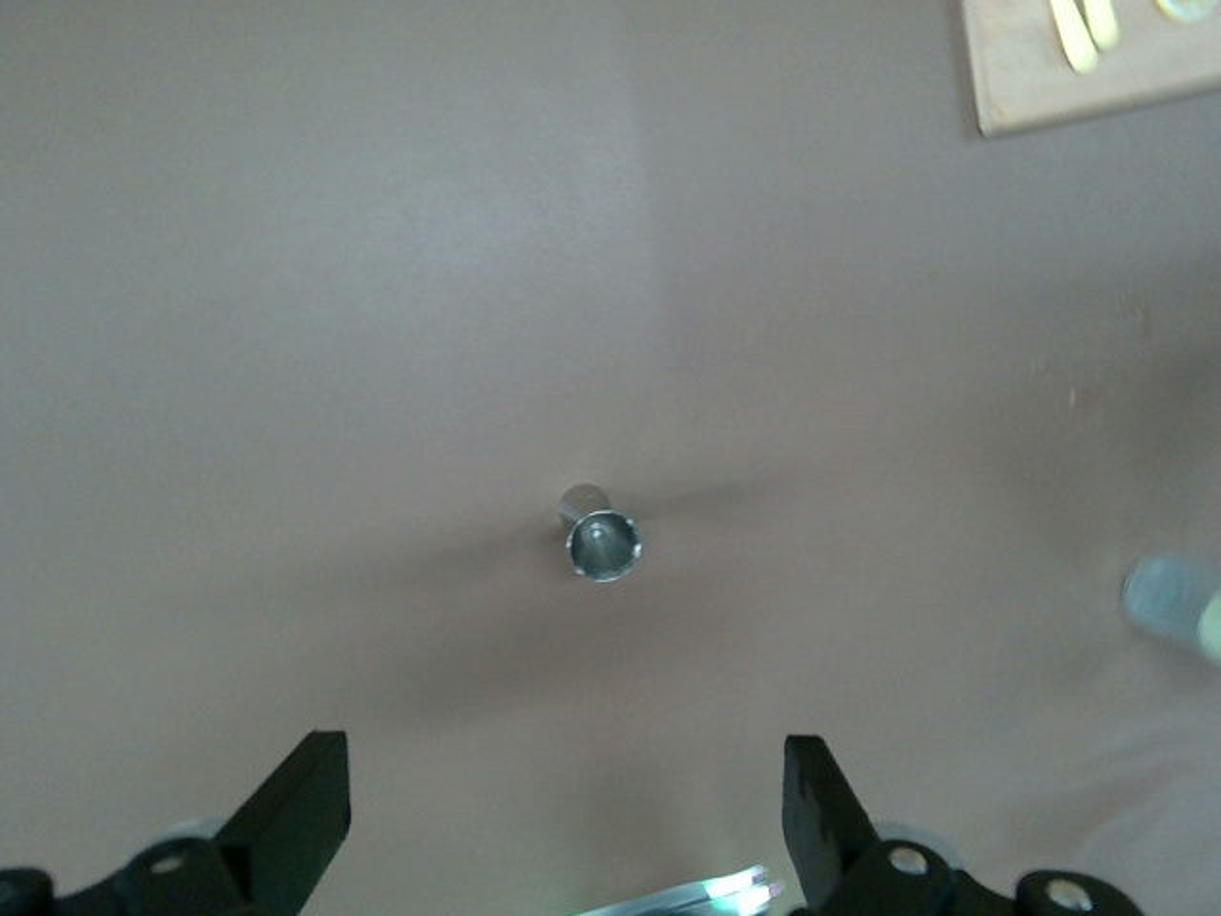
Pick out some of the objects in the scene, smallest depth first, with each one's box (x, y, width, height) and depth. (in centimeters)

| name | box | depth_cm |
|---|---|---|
| silver metal cup | [561, 485, 82, 97] | 49.2 |
| wooden tray | [963, 0, 258, 135] | 57.6 |
| yellow utensil | [1049, 0, 50, 74] | 57.6 |

